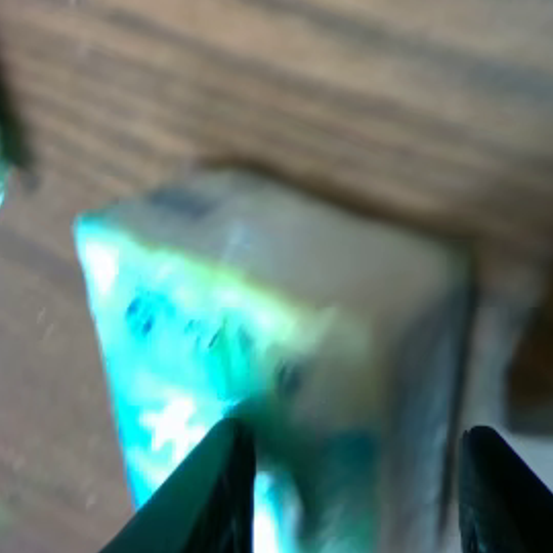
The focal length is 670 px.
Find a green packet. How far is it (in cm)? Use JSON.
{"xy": [279, 308], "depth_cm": 8.1}
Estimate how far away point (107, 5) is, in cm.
10.6
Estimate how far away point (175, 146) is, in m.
0.112
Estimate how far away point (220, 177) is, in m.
0.104
